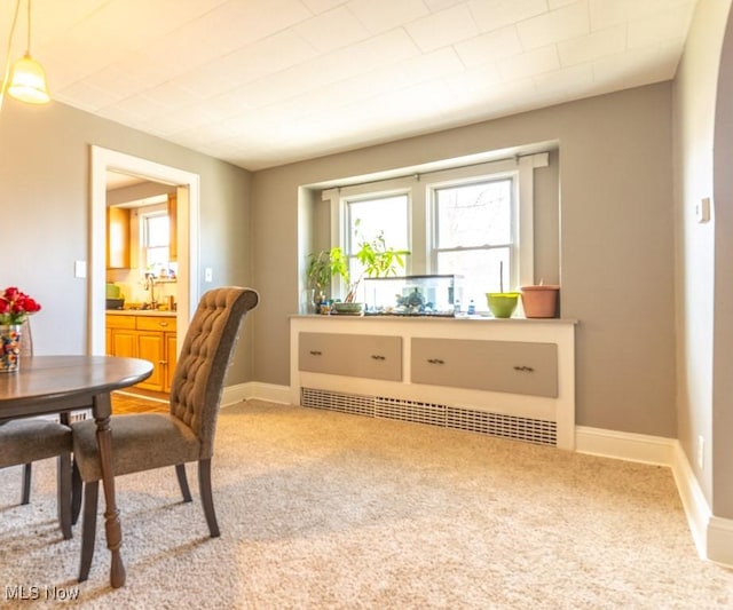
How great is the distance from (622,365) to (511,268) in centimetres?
105

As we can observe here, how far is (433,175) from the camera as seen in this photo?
11.8ft

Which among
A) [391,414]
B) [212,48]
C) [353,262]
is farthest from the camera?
[353,262]

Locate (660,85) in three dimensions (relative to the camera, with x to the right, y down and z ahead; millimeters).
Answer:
(1749, -1309, 2508)

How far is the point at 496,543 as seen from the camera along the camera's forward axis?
166cm

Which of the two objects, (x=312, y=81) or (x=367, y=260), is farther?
(x=367, y=260)

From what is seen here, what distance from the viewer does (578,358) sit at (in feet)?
8.98

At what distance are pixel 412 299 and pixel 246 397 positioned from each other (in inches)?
76.8

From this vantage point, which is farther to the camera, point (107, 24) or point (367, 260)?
point (367, 260)

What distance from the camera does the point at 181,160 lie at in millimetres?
3602

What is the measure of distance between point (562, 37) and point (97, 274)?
3.22m

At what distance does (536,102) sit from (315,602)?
119 inches

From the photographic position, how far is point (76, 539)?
1.67 meters

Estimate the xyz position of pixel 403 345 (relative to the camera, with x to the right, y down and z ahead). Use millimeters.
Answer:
(298, 320, 3367)

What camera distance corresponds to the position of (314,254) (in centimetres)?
420

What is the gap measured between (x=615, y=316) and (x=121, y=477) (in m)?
3.01

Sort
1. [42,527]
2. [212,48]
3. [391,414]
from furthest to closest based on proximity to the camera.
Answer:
[391,414]
[212,48]
[42,527]

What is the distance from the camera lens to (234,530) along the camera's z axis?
5.67 feet

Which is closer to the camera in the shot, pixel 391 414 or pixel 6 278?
pixel 6 278

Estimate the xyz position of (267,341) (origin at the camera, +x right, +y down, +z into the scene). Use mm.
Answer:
(-981, 363, 4172)

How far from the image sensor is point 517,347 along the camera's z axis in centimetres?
290

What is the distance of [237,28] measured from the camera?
2049mm

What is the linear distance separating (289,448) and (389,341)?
1153 millimetres
